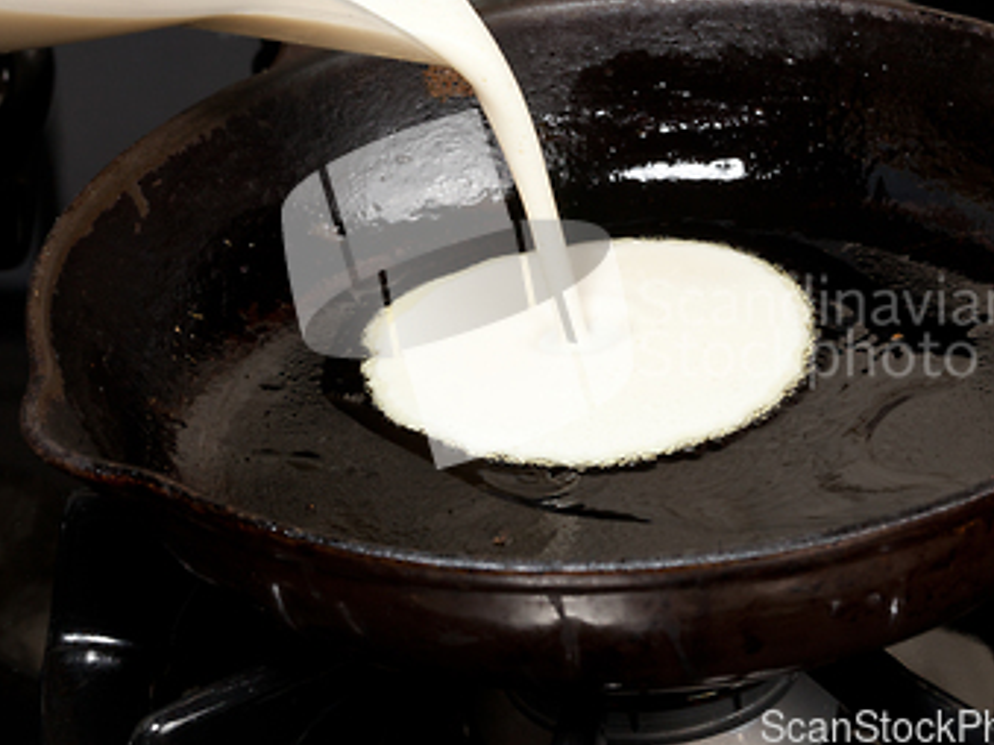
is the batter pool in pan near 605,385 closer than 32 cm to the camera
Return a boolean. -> false
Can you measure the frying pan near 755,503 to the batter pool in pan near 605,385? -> 5.6 cm
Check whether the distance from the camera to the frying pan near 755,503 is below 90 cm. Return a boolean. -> true
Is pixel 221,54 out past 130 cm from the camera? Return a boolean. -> false
